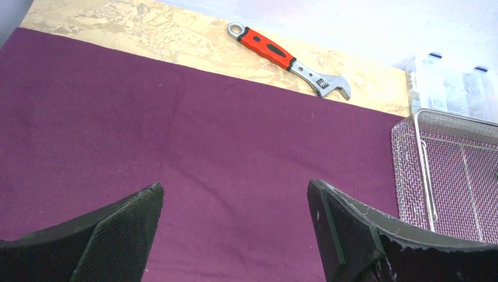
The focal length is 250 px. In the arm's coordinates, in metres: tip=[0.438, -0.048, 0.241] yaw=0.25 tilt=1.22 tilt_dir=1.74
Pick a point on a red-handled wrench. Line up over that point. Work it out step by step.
Red-handled wrench: at (324, 82)
Spot straight below the gripper: (210, 216)
Gap right in the picture ~ 0.188 m
Gap up in the picture ~ 0.235 m
Picture right, in the arm's axes = (cos(yaw), sin(yaw)) = (cos(0.25), sin(0.25)) = (0.969, 0.247)
Picture up, in the arm's axes = (-sin(yaw), cos(yaw)) = (-0.247, 0.969)
Move = gap right * picture right + gap up * picture up = 0.188 * (0.969, 0.247) + 0.235 * (-0.247, 0.969) = (0.124, 0.274) m
New position = tip + move = (0.438, -0.048) + (0.124, 0.274) = (0.562, 0.226) m
Length of the move = sqrt(0.124**2 + 0.274**2) = 0.301 m
Lined up before moving (within 0.02 m)? 0.301 >= 0.02, so no
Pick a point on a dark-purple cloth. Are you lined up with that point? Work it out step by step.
Dark-purple cloth: at (121, 120)
Spot straight below the gripper: (210, 216)
Gap right in the picture ~ -0.135 m
Gap up in the picture ~ 0.128 m
Picture right, in the arm's axes = (cos(yaw), sin(yaw)) = (cos(0.25), sin(0.25)) = (0.969, 0.247)
Picture up, in the arm's axes = (-sin(yaw), cos(yaw)) = (-0.247, 0.969)
Move = gap right * picture right + gap up * picture up = -0.135 * (0.969, 0.247) + 0.128 * (-0.247, 0.969) = (-0.162, 0.091) m
New position = tip + move = (0.438, -0.048) + (-0.162, 0.091) = (0.276, 0.043) m
Length of the move = sqrt((-0.162)**2 + 0.091**2) = 0.186 m
Lined up (within 0.02 m)? 0.186 >= 0.02, so no
